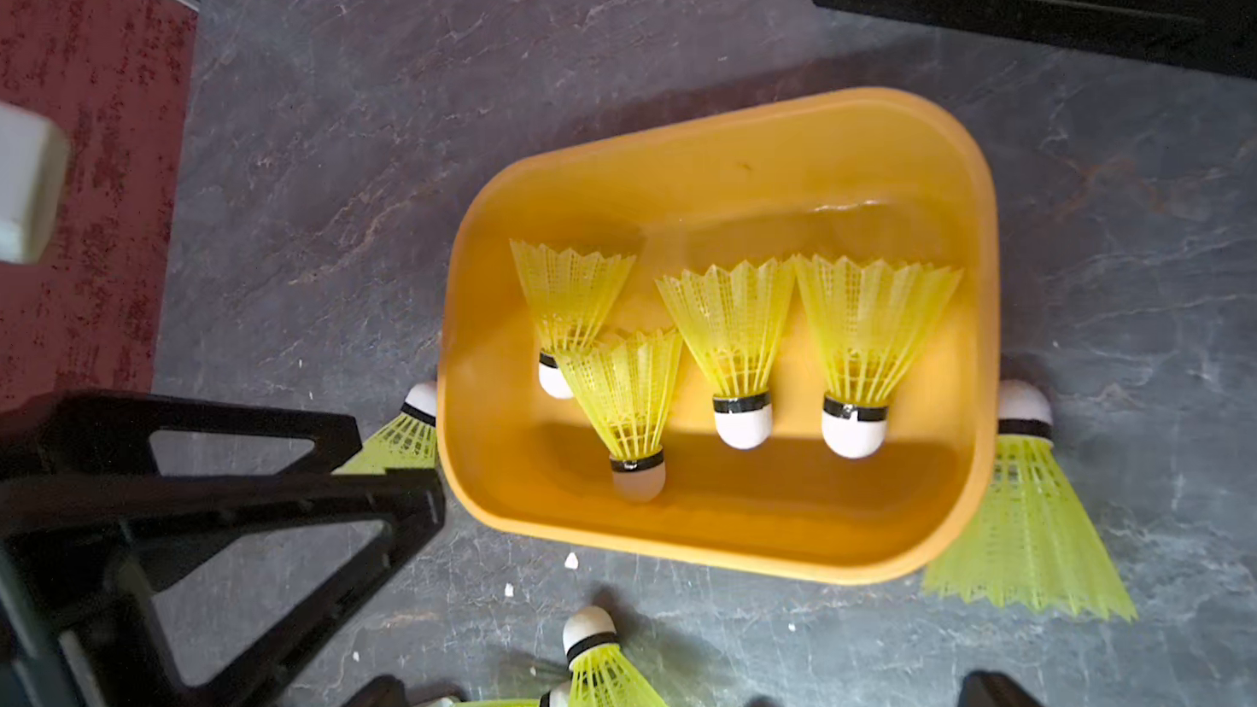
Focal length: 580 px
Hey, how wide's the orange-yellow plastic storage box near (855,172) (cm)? About 16 cm.
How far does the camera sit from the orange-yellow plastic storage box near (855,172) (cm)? About 25 cm.
